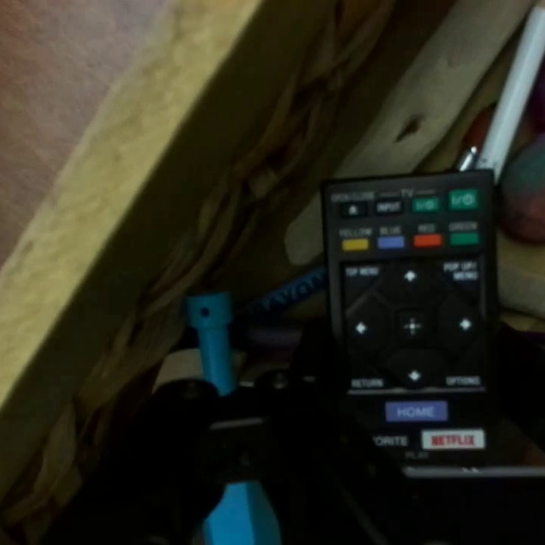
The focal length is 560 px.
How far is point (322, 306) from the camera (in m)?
0.199
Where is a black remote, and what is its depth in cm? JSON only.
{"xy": [409, 224], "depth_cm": 14.7}
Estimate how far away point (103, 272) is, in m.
0.092
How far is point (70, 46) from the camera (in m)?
0.196
